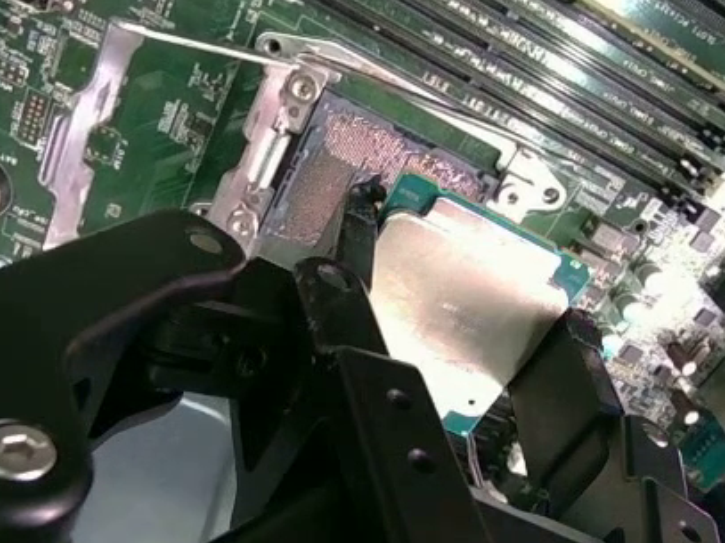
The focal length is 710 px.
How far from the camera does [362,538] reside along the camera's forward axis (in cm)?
7.2

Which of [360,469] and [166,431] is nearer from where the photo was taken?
[360,469]

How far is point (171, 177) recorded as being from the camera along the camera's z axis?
0.731 feet

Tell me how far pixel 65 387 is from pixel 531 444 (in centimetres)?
9.8

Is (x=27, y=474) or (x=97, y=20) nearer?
(x=27, y=474)

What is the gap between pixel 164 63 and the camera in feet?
0.686

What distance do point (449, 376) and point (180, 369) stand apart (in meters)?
0.066

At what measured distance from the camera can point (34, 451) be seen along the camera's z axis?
63mm

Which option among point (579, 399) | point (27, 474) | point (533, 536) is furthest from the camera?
point (579, 399)

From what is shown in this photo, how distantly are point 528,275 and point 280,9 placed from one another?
0.349 ft

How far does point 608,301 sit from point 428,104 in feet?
0.310

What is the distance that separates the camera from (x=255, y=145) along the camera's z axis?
20.8cm

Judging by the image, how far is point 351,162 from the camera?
0.216m

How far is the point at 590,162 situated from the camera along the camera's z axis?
0.215 m

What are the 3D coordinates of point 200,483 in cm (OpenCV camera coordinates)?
(-5.1, 6.6, 21.9)

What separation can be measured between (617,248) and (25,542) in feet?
0.654

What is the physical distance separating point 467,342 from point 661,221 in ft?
0.353

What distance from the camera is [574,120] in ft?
0.687

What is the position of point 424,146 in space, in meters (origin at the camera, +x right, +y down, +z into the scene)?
(0.019, -0.037, 0.214)

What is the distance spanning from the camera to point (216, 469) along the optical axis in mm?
228

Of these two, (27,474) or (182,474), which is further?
(182,474)

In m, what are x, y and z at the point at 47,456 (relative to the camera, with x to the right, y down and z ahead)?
(-0.028, 0.017, 0.063)

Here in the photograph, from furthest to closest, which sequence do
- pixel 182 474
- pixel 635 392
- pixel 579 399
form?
pixel 635 392 > pixel 182 474 > pixel 579 399
